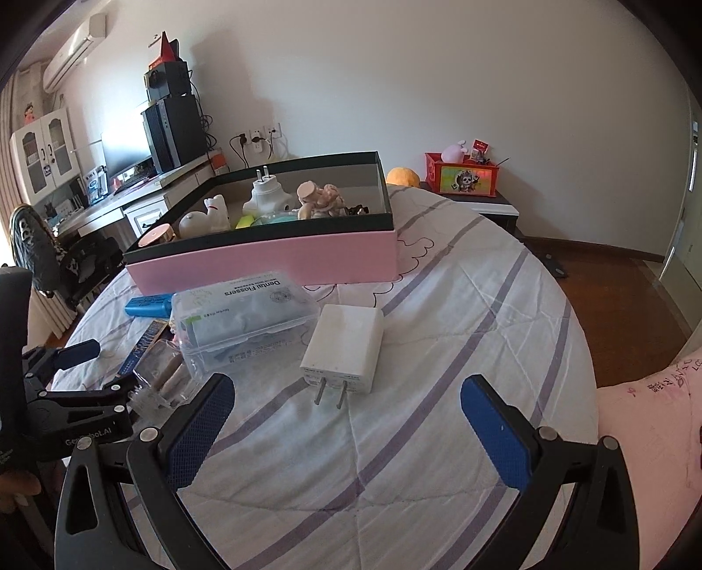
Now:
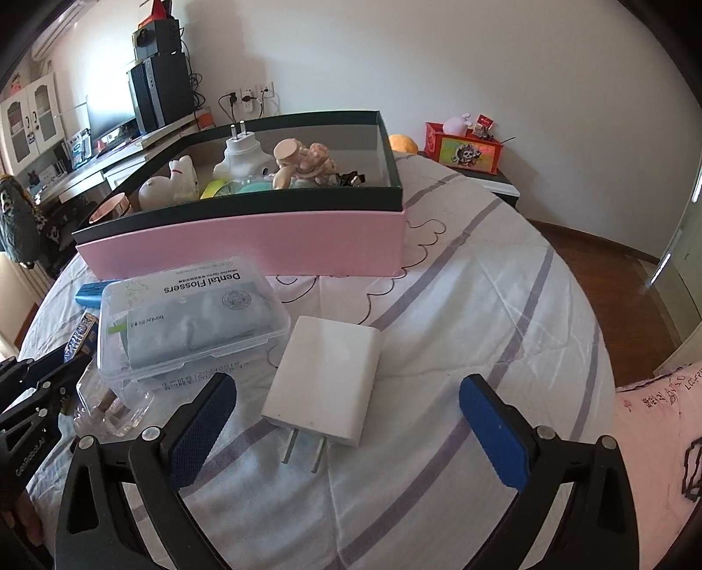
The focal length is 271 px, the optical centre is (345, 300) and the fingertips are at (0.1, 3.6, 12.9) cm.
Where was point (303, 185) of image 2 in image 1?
[320, 216]
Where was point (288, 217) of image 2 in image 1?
[309, 240]
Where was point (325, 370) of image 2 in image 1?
[345, 335]
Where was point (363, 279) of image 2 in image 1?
[369, 284]
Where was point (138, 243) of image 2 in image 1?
[183, 263]
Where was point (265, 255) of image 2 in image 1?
[293, 269]
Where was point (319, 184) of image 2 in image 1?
[332, 216]
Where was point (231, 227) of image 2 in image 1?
[263, 249]
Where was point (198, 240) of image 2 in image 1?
[235, 260]
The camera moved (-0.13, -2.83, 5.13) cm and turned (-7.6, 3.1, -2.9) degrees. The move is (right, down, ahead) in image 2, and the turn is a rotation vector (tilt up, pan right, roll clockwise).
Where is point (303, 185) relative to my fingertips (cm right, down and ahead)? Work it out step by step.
Same point in image 1: (320, 216)
Lens distortion: too large to triangulate
Depth by eye ~ 17.4 cm
Right of the camera ~ -2.9 cm
Down from the camera ~ -8.0 cm
Offset = (right, down, depth) - fingertips = (-2.9, -8.0, 17.4) - (0.1, 3.6, 12.9) = (-3.0, -11.6, 4.5) cm
Between the fingers? no
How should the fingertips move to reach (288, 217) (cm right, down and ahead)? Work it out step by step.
Same point in image 1: (309, 240)
Lens distortion: too large to triangulate
Depth by eye ~ 13.6 cm
Right of the camera ~ -3.0 cm
Down from the camera ~ -4.4 cm
Offset = (right, down, depth) - fingertips = (-3.0, -4.4, 13.6) - (0.1, 3.6, 12.9) = (-3.1, -8.0, 0.7) cm
Between the fingers? no
